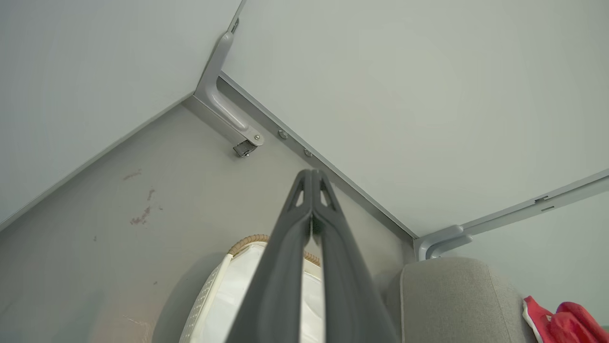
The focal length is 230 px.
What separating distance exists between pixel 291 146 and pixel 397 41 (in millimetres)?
446

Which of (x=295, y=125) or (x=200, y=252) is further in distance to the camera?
(x=295, y=125)

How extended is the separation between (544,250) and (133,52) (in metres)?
1.242

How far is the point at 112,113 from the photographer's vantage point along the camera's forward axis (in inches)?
12.64

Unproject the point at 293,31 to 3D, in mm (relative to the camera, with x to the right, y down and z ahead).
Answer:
(-27, -310, 540)

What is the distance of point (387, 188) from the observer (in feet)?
2.550

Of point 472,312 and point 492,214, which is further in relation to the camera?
point 492,214

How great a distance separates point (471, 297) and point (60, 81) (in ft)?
2.460

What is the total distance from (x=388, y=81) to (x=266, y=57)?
31.4 cm

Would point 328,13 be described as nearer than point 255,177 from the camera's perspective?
Yes

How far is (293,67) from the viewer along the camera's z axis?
595mm

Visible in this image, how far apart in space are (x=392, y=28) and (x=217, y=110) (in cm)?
43.8

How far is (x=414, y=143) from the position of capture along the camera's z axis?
2.132 ft

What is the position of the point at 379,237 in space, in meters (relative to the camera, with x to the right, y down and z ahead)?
(0.278, 0.275, 0.863)

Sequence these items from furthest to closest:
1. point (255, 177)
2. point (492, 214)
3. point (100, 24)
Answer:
point (492, 214) → point (255, 177) → point (100, 24)

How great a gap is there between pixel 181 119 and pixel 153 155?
5.07 inches

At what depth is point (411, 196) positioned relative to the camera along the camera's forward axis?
2.535 ft

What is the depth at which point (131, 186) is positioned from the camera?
445mm

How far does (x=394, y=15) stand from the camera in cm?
47.3

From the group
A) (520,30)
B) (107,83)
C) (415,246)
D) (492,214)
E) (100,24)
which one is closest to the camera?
(100,24)

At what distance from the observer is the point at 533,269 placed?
2.773 ft

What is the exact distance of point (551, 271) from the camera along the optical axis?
0.828 meters

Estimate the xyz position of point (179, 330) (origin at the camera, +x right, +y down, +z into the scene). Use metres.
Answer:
(-0.214, 0.284, 0.379)
